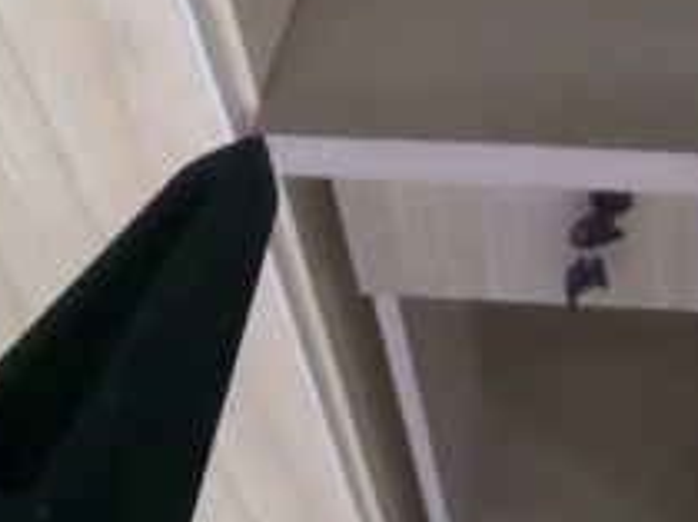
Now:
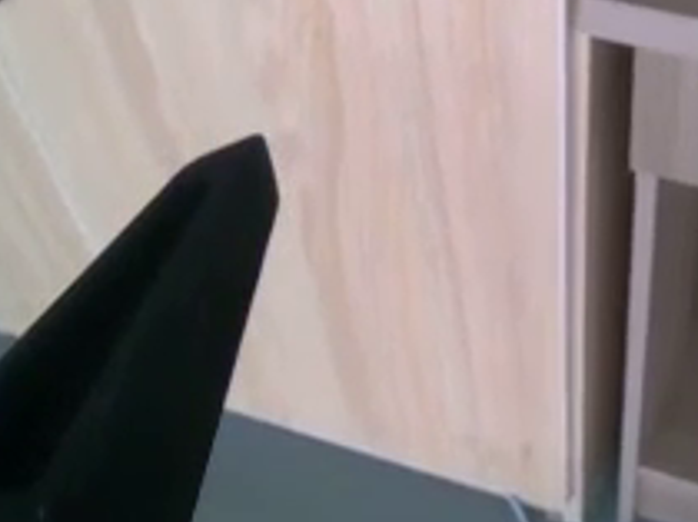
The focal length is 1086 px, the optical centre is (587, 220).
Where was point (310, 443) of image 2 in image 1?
out of view
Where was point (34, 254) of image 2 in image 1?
out of view
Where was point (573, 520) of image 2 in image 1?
out of view
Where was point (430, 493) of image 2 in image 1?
out of view
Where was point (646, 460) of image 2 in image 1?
out of view
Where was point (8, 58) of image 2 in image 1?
out of view
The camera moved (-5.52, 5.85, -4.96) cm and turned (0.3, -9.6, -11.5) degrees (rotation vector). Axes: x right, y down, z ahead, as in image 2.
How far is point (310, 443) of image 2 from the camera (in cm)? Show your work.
Match in image 1: out of view, so can't triangulate
Depth by eye ≈ 109.6 cm
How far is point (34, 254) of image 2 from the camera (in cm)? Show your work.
Match in image 1: out of view, so can't triangulate
Depth by eye ≈ 93.6 cm
